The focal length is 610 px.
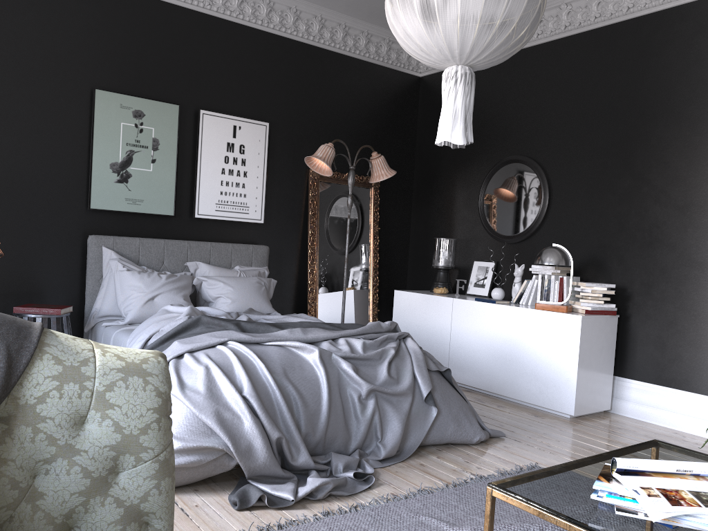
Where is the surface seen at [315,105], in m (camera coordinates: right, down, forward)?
(-0.43, -1.91, 6.81)

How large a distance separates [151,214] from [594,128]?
13.9 feet

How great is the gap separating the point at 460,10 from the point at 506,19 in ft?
0.72

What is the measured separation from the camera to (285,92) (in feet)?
21.6

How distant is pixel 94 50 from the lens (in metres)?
5.42

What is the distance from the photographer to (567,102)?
5.98m

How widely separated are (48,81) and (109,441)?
14.9 ft

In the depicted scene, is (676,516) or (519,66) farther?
(519,66)

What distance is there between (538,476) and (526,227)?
4.48 meters

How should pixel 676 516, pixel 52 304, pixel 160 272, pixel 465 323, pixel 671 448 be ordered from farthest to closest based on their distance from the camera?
pixel 465 323 → pixel 160 272 → pixel 52 304 → pixel 671 448 → pixel 676 516

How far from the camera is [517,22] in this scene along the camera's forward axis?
2.79m

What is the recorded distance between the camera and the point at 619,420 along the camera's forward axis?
5.24 m

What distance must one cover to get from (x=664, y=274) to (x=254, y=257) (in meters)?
3.82

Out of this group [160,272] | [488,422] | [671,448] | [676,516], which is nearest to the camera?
[676,516]

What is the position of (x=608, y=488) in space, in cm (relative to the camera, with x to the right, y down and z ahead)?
(76, 63, 183)

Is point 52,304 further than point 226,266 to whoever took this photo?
No

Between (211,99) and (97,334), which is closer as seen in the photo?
(97,334)

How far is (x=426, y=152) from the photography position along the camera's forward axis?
756 centimetres

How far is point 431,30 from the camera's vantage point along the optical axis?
9.25 feet

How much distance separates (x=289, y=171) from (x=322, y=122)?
71 cm

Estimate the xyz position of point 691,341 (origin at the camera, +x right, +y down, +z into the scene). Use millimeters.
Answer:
(2746, 523, 4994)

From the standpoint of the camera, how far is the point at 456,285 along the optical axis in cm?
711

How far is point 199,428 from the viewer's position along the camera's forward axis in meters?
3.22
